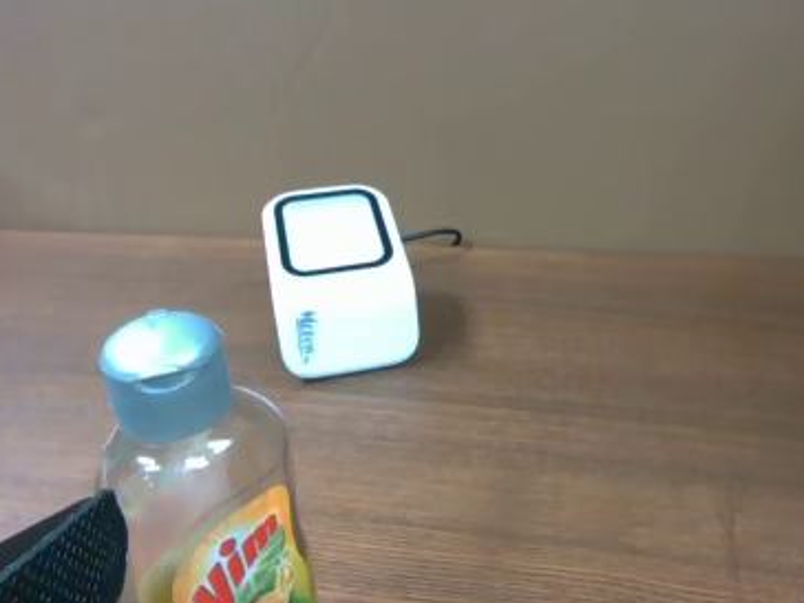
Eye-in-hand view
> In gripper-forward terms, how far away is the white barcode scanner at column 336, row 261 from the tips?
Still 35.3 cm.
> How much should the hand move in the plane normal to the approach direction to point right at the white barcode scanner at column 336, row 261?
Shift 8.9 cm left and 11.5 cm down.
